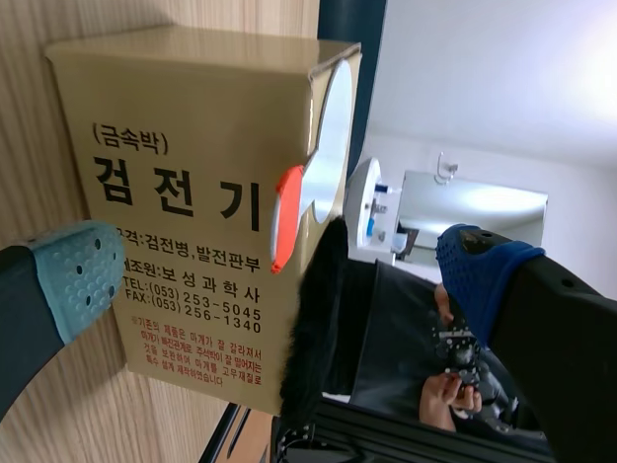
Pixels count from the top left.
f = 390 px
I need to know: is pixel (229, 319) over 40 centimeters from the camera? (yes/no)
No
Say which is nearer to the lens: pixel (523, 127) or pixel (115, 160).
Pixel (115, 160)
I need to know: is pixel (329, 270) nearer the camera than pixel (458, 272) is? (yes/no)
No
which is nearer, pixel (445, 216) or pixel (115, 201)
Pixel (115, 201)
